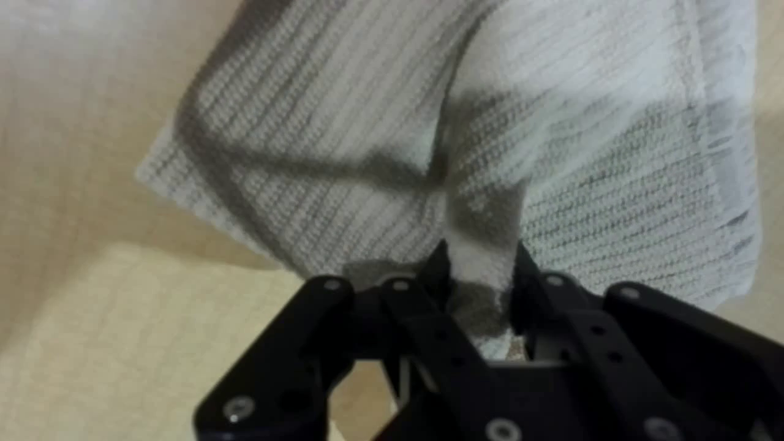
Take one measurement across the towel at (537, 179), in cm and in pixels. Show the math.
Real size ≈ 22.4 cm
Opposite edges: (141, 179), (756, 179)
Apparent size = 756 - 141 = 615 px
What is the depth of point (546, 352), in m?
0.106
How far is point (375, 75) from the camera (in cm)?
14.4
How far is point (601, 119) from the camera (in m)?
0.158
